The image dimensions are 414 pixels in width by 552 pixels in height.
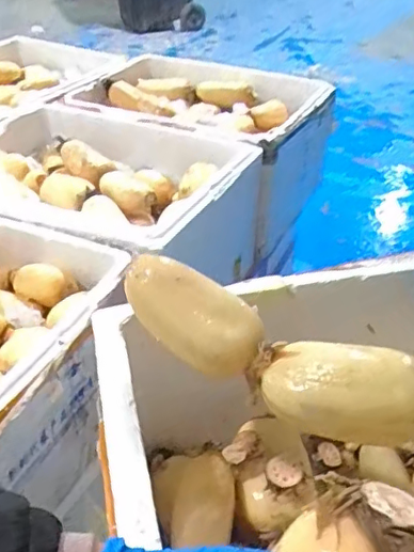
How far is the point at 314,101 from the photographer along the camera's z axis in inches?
62.76

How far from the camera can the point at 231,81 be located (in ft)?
5.58

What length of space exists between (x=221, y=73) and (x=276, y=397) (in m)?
1.38

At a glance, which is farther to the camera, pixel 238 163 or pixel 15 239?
pixel 238 163

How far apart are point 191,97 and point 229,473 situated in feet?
4.20

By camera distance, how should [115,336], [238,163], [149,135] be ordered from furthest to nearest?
[149,135]
[238,163]
[115,336]

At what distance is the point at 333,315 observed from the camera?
674mm

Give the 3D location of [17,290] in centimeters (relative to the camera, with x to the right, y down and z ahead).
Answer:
(-33.8, 2.7, 111.1)

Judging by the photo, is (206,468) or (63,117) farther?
(63,117)

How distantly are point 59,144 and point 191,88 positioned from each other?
1.459 ft

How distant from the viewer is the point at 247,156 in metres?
1.30

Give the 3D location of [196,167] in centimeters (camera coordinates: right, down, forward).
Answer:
(-2.2, -22.8, 133.2)

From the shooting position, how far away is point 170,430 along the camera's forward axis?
2.446 feet

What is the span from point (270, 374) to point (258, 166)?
3.141 feet

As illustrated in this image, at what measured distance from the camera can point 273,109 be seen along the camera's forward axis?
5.335 feet

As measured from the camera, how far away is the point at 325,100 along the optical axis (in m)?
1.57

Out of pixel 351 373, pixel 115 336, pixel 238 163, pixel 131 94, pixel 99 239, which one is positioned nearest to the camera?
pixel 351 373

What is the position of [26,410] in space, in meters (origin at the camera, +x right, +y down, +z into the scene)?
(-0.235, 0.175, 0.798)

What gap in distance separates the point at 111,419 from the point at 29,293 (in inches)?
24.40

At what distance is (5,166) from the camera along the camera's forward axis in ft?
4.77

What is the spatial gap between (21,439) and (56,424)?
0.09m

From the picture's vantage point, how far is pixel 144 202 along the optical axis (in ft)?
4.02

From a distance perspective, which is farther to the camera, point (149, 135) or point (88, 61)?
point (88, 61)
